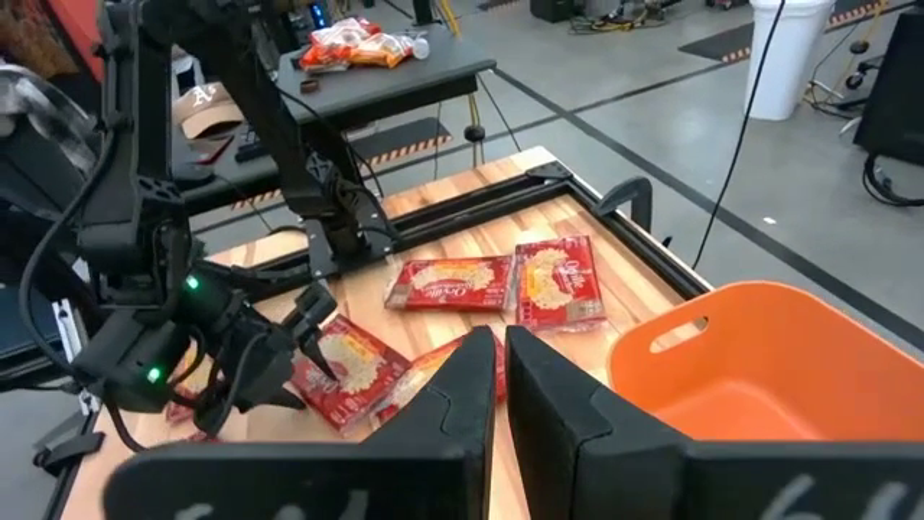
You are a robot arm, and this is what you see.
Length of the straight line joining the popcorn bag near (559,301) and the orange plastic rectangular bin near (784,374)? 23.8 centimetres.
Depth to the orange plastic rectangular bin, please. 40.8 centimetres.
Determine whether the popcorn bag near (559,301) is narrower than 4 centimetres. Write 1 for yes and 0 for no. 0
